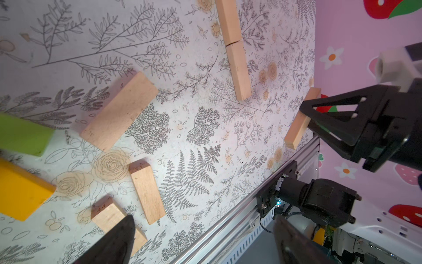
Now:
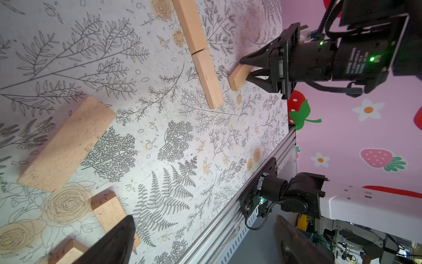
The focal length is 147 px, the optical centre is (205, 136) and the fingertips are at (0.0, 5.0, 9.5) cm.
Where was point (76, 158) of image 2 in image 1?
[123, 125]
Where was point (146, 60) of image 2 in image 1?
[186, 47]
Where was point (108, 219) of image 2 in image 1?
[142, 185]
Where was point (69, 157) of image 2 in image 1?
[118, 123]
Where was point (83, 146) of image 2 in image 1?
[130, 115]
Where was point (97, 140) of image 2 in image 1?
[140, 112]
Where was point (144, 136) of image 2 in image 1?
[177, 116]
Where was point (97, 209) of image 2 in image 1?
[134, 173]
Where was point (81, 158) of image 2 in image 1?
[127, 125]
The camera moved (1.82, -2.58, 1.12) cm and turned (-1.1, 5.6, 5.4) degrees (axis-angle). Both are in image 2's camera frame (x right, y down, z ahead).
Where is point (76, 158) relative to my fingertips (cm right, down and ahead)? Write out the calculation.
In image 1: (123, 125)
Lens distortion: small, but non-square pixels can throw off triangulation
Depth ≈ 14.5 cm
Right of the camera ≈ -12.7 cm
Down from the camera ≈ 2.0 cm
Offset = (right, down, depth) - fingertips = (-12.7, 2.0, 14.5) - (0.0, 5.0, 9.5) = (-12.7, -3.0, 5.0) cm
Is that point where the fingertips would close? no
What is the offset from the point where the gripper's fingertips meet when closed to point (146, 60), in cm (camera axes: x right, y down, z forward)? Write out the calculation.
In image 1: (186, 47)
Lens distortion: small
Corrected for the turn = (186, 47) rotated by (1.1, -5.6, -5.4) degrees = (162, 44)
Shift in x = 162 - 146 = 16 px
Pixels from centre = 162 - 205 = -43 px
Depth = (focal length * move right - pixels from centre * move ahead) / shift = (147 * 1.82 - (-43) * 1.12) / 16 = (267.54 - (-48.16)) / 16 = 315.7 / 16 = 19.7 cm
Right of the camera ≈ -8.0 cm
Down from the camera ≈ -9.6 cm
Offset = (right, down, depth) - fingertips = (-8.0, -9.6, 19.7) - (0.0, 5.0, 9.5) = (-8.0, -14.6, 10.2) cm
Is that point where the fingertips would close? no
